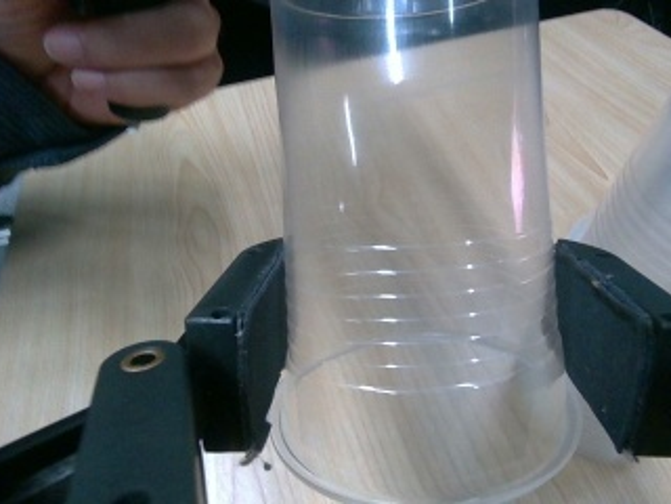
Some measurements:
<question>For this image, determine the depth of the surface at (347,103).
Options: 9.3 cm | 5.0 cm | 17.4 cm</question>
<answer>9.3 cm</answer>
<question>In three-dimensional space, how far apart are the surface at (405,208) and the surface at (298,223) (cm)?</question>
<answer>2.4 cm</answer>
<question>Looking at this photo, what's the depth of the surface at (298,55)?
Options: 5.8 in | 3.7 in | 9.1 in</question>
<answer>3.7 in</answer>
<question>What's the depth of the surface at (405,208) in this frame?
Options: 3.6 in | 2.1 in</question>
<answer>3.6 in</answer>
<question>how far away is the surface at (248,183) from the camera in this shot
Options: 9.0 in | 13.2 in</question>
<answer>13.2 in</answer>
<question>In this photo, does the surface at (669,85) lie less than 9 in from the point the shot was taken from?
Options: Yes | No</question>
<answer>No</answer>
